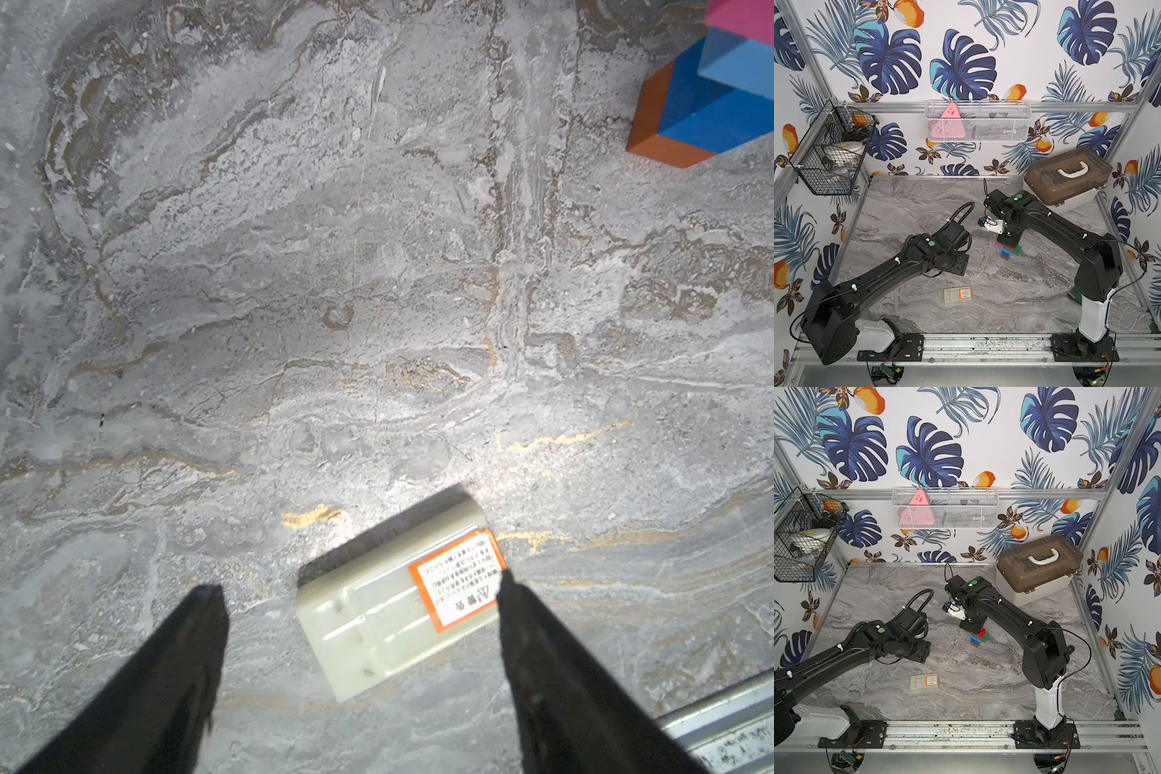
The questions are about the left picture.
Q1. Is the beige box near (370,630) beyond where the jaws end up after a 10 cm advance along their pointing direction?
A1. No

